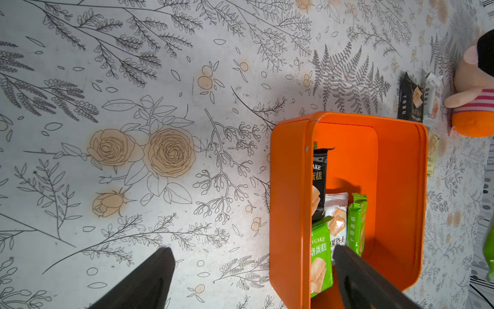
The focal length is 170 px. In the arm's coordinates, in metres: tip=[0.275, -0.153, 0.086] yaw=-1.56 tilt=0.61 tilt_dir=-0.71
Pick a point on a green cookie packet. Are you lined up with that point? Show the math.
Green cookie packet: at (321, 269)
Where the gripper would land if lowered straight down: (215, 209)
Error right in the picture: about 0.105 m
Error up in the picture: about -0.064 m
Picture right, in the arm's axes = (cos(yaw), sin(yaw)) = (cos(-1.56), sin(-1.56)) = (0.011, -1.000)
Picture up, in the arm's axes = (-sin(yaw), cos(yaw)) = (1.000, 0.011)
Move = error right * picture right + error up * picture up = 0.105 * (0.011, -1.000) + (-0.064) * (1.000, 0.011) = (-0.063, -0.106) m
Target = tip + move = (0.275, -0.153) + (-0.063, -0.106) = (0.212, -0.259) m
Distance to move = sqrt((-0.063)^2 + (-0.106)^2) = 0.123 m
Lined up (within 0.02 m)? 0.123 >= 0.02, so no
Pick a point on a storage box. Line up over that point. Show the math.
Storage box: at (378, 157)
Where the gripper would land if lowered straight down: (215, 209)
Error right in the picture: about 0.244 m
Error up in the picture: about 0.044 m
Picture right, in the arm's axes = (cos(yaw), sin(yaw)) = (cos(-1.56), sin(-1.56)) = (0.011, -1.000)
Picture up, in the arm's axes = (-sin(yaw), cos(yaw)) = (1.000, 0.011)
Move = error right * picture right + error up * picture up = 0.244 * (0.011, -1.000) + 0.044 * (1.000, 0.011) = (0.047, -0.244) m
Target = tip + move = (0.275, -0.153) + (0.047, -0.244) = (0.322, -0.397) m
Distance to move = sqrt(0.047^2 + (-0.244)^2) = 0.248 m
Already lined up (within 0.02 m)? 0.248 >= 0.02, so no
